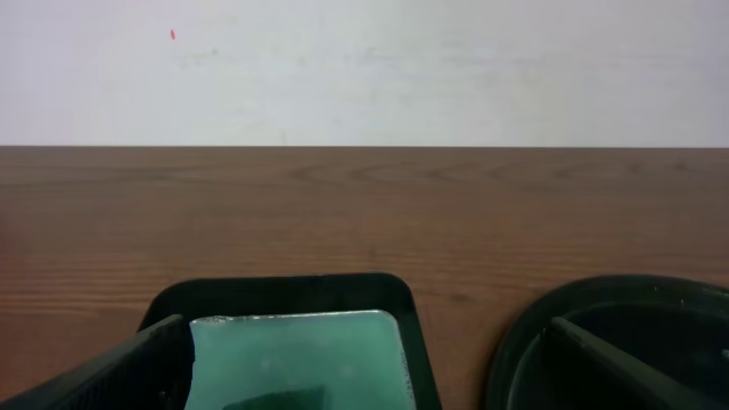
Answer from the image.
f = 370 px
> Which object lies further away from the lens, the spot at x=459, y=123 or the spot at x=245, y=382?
Looks like the spot at x=459, y=123.
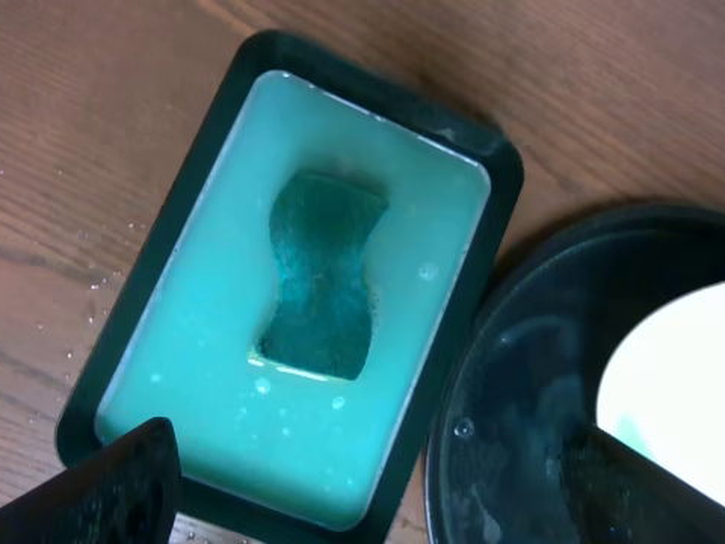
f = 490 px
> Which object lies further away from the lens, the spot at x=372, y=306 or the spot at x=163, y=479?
Looks like the spot at x=372, y=306.
